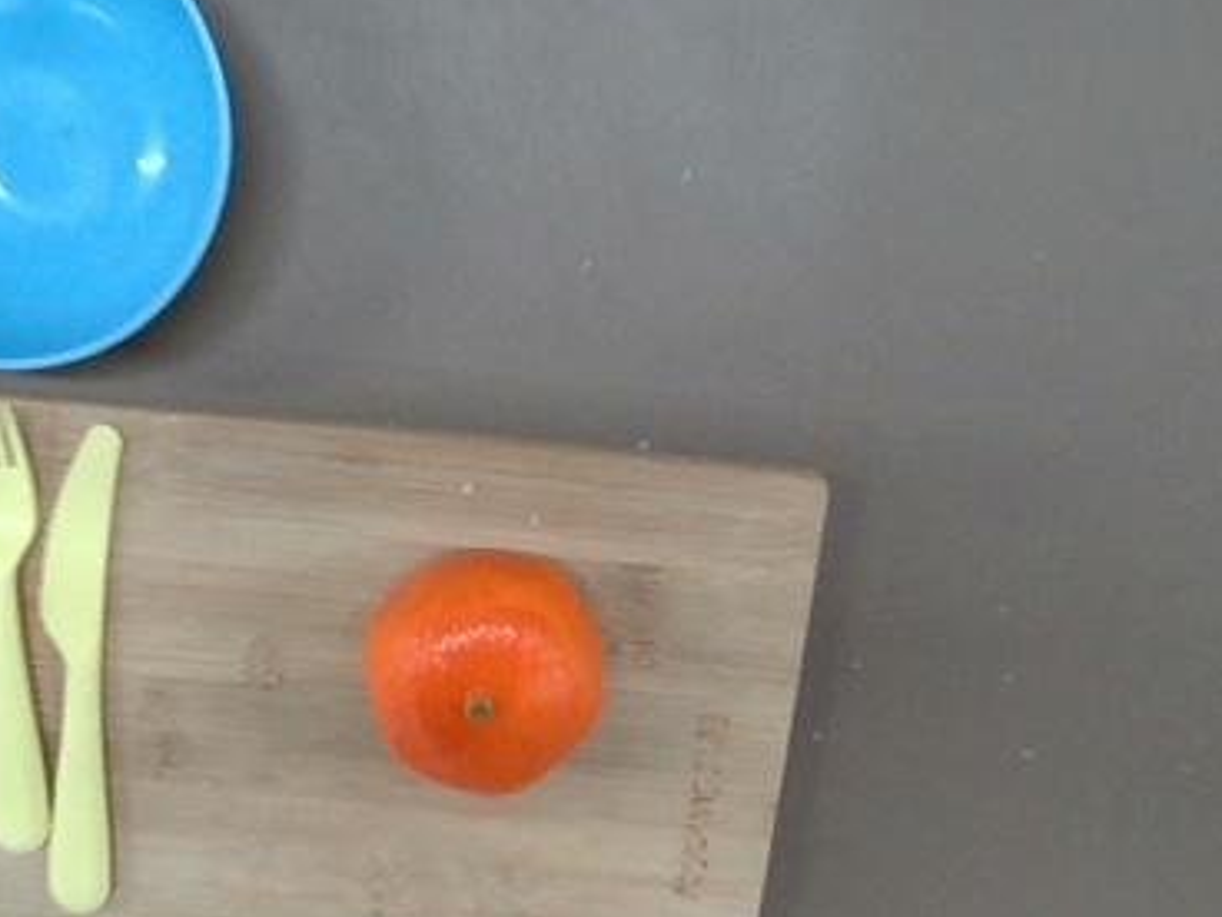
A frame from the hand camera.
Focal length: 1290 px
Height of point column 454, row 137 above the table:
0.0 in
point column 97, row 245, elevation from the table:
0.8 in
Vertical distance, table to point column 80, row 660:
0.6 in
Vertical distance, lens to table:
16.7 in
